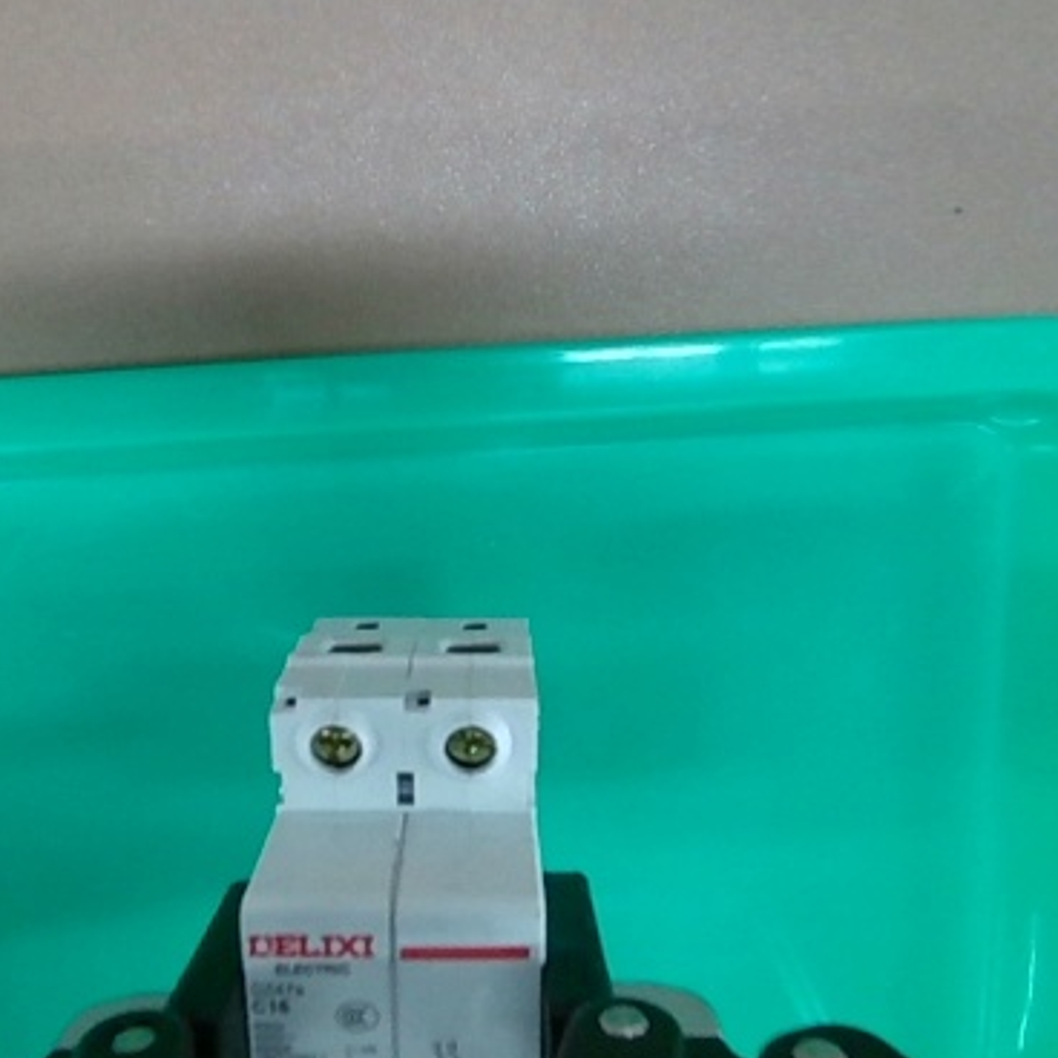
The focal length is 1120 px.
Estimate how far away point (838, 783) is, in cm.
25.8
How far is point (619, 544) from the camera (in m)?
0.243
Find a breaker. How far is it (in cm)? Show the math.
Position in the image: (392, 907)
Edge pixels: (242, 917), (544, 917)
Apparent size = 544 − 242 = 302 px
Real size ≈ 3.5 cm
Depth = focal length × real size ÷ apparent size = 1120 × 3.5 ÷ 302 = 13.0 cm
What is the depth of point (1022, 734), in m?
0.250
